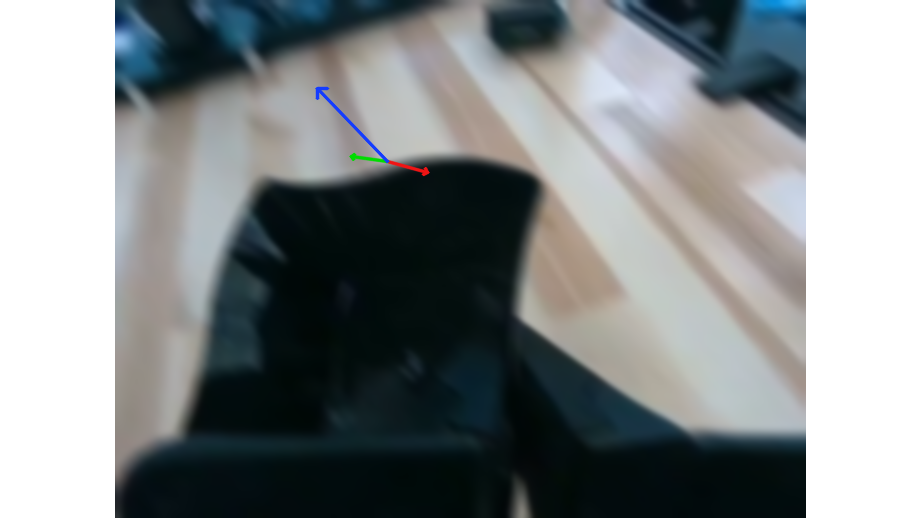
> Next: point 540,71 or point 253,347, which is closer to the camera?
Point 253,347
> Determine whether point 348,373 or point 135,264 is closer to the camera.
Point 348,373
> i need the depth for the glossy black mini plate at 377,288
14.1 cm
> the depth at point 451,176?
12.4 cm
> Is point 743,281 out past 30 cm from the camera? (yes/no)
No
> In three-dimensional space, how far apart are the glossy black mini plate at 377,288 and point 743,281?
16.9 cm
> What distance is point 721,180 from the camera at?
25.1 cm
